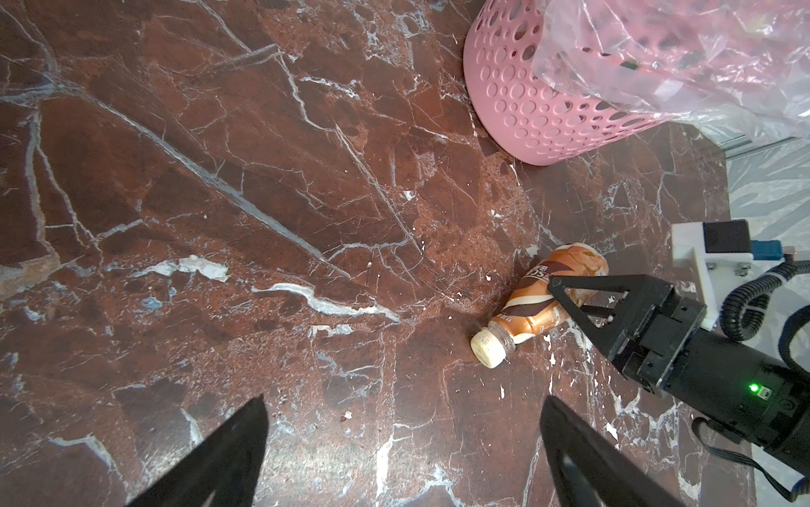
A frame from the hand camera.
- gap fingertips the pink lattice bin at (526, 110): 29cm
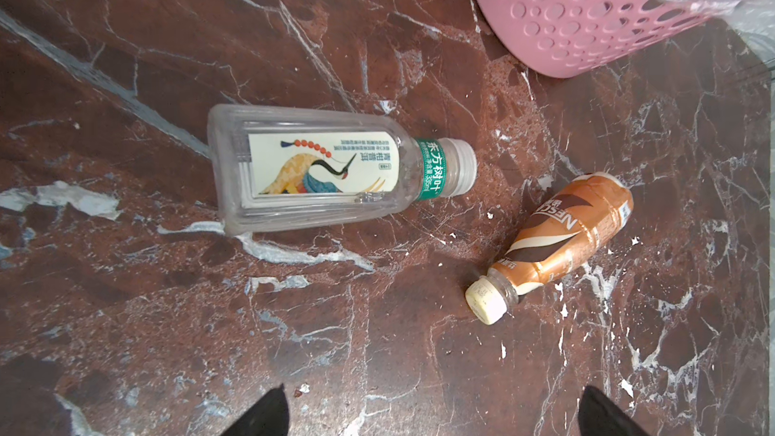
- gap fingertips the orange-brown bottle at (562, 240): 20cm
